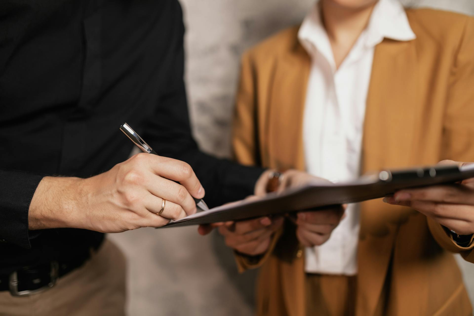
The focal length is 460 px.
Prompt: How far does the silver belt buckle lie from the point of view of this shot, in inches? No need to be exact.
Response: The camera depth at the silver belt buckle is 21 inches.

